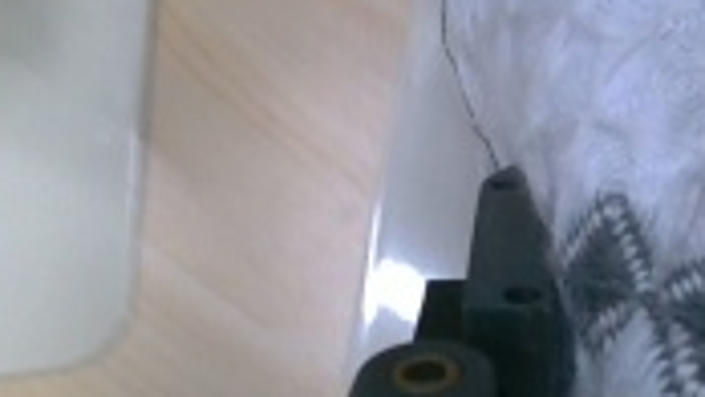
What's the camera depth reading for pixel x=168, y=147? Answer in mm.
167 mm
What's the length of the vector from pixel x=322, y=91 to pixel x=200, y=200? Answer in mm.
29 mm
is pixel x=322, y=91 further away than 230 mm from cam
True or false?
false
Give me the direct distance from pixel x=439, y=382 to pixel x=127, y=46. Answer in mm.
125 mm
